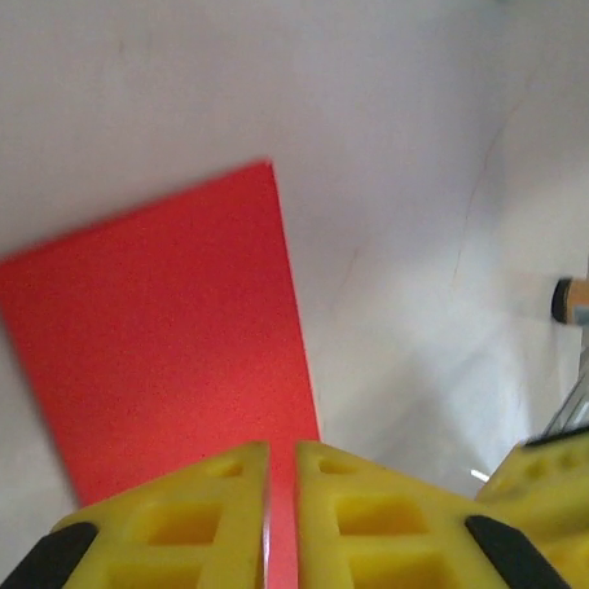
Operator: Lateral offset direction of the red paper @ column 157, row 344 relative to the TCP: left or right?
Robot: Pretty sure it's left.
